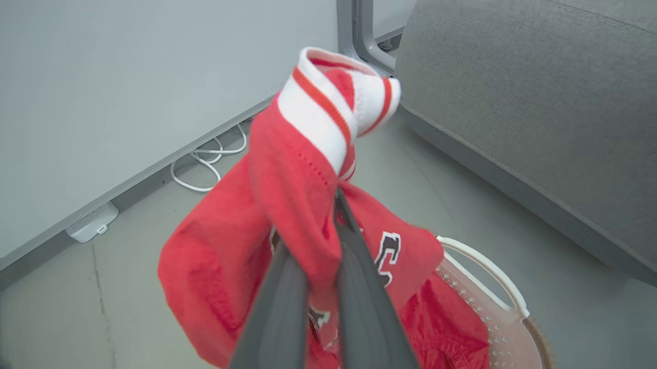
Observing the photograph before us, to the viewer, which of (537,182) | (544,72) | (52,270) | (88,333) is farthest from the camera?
(52,270)

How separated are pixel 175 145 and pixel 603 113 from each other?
0.67m

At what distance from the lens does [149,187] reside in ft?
1.89

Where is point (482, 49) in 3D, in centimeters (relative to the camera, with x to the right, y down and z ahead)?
(20.5, -16.8, 32.4)

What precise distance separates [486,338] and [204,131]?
0.60 metres

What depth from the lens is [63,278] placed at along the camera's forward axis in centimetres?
46.2

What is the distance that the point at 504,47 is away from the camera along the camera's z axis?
305 millimetres

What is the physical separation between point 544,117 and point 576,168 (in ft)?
0.25

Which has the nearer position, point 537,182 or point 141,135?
point 537,182

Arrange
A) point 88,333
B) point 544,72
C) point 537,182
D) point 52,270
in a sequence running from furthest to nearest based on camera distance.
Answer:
point 52,270
point 88,333
point 537,182
point 544,72

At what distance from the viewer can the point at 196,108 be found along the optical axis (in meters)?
0.50

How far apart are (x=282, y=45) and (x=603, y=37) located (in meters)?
0.51

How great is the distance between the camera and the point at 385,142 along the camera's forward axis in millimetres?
601

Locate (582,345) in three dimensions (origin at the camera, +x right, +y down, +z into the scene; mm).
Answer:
(371, 247, 339)

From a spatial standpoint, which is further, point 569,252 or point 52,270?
point 52,270

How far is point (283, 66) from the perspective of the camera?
22.75 inches

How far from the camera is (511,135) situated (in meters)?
0.35

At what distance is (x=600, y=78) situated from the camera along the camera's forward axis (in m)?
0.25

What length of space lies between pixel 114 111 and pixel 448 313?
1.926 feet

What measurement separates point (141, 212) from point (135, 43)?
1.140 ft

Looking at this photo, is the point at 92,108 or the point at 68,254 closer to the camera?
the point at 92,108

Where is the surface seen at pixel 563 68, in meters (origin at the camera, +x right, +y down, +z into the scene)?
(0.263, -0.121, 0.267)

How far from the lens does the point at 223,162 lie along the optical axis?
602 mm
